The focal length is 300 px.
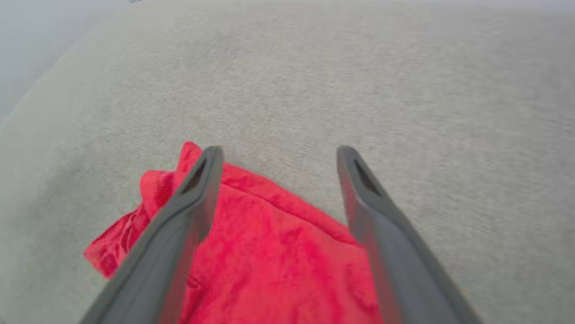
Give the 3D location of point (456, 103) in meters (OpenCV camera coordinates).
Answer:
(0.137, -0.048, 0.239)

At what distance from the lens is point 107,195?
0.956 ft

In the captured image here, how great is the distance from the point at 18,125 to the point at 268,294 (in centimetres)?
48.0

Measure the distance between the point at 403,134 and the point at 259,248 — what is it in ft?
0.461

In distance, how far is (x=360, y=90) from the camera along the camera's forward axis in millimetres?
270

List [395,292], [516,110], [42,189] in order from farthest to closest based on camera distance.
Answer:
[42,189]
[516,110]
[395,292]

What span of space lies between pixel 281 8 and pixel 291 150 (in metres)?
0.248

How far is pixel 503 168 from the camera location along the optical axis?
204 mm

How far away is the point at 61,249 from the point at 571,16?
1.774 feet

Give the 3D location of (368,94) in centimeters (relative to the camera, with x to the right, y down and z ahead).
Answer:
(7.3, -6.2, 26.6)

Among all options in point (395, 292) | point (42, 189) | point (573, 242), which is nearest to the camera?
point (395, 292)

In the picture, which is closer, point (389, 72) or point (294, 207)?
point (294, 207)

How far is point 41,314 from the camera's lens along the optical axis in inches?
10.18

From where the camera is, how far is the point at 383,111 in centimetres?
25.2

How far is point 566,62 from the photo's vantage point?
0.237 metres

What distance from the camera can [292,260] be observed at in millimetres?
194

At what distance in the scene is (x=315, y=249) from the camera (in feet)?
0.628

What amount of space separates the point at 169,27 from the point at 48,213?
12.08 inches

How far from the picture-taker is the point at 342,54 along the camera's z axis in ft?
0.994

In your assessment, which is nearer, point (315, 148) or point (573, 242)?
point (573, 242)

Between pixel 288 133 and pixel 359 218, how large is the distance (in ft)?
0.614

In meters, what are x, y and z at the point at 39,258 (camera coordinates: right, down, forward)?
(-0.249, 0.098, 0.286)

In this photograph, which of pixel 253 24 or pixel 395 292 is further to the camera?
pixel 253 24
